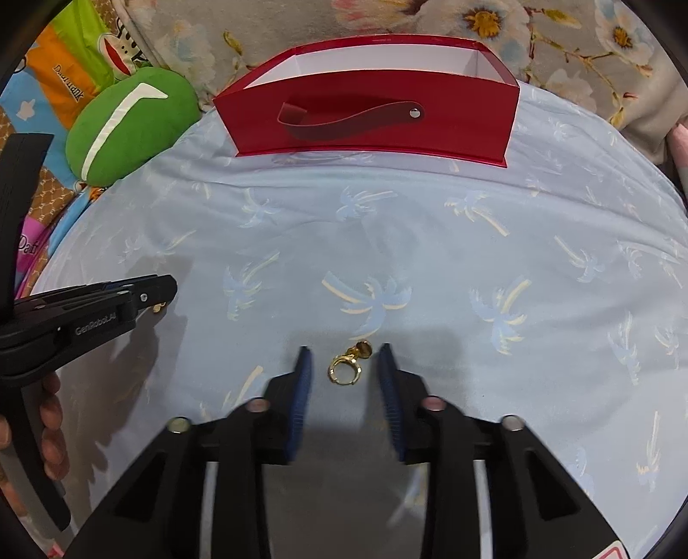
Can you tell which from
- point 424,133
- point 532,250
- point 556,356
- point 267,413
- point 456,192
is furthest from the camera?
point 424,133

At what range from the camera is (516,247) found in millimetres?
157

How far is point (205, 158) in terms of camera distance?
325 millimetres

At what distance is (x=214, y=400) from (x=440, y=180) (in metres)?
0.230

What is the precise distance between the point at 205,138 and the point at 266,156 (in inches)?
7.80

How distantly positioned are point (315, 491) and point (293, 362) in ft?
0.216

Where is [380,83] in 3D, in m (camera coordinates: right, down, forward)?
(0.032, -0.174, 0.190)

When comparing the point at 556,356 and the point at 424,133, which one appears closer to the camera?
the point at 556,356

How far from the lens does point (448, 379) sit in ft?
0.373

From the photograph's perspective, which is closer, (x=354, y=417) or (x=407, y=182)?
(x=354, y=417)

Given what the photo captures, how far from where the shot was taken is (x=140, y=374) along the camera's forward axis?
0.132 m

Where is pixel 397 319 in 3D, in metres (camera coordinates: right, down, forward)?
(0.028, 0.021, 0.137)

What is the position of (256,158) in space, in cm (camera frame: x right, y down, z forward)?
(-10.5, -14.4, 28.5)

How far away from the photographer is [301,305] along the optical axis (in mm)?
151

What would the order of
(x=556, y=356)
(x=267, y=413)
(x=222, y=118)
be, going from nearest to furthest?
1. (x=267, y=413)
2. (x=556, y=356)
3. (x=222, y=118)

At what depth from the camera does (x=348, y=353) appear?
0.424 feet

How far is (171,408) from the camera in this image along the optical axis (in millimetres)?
118

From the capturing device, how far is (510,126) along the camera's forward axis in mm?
182

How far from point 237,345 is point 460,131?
0.257 metres

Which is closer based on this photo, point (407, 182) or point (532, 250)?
point (532, 250)

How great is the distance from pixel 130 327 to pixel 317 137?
0.221 m

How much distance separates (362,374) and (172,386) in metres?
0.113

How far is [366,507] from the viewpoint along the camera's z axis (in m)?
0.082
